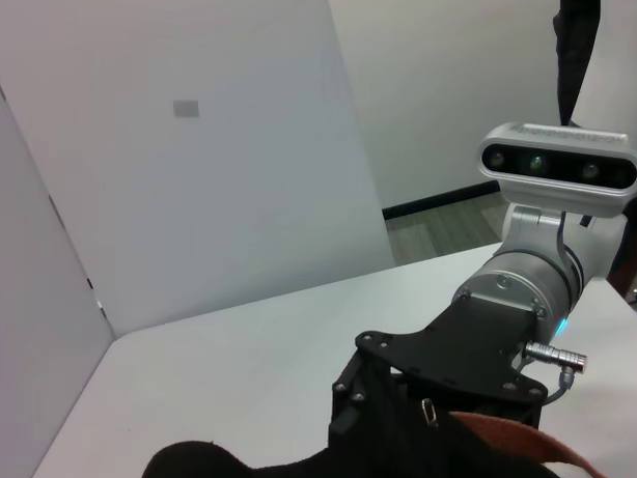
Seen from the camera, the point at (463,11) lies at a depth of 250 centimeters.
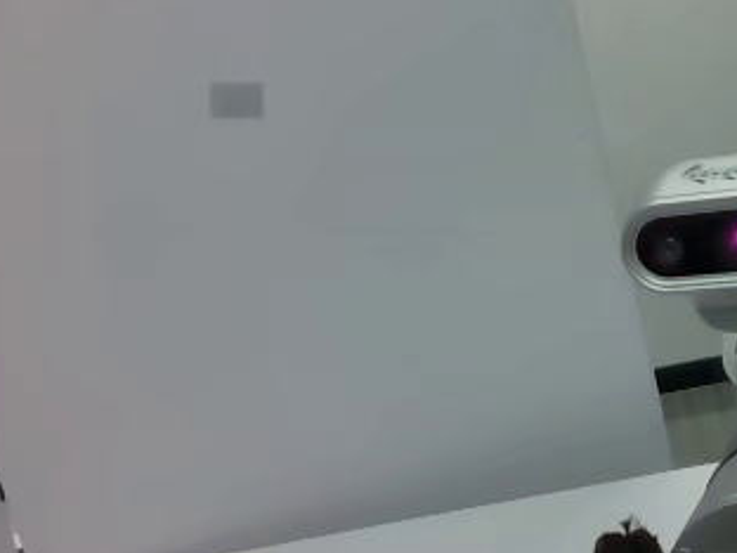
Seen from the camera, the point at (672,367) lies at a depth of 307 centimeters.
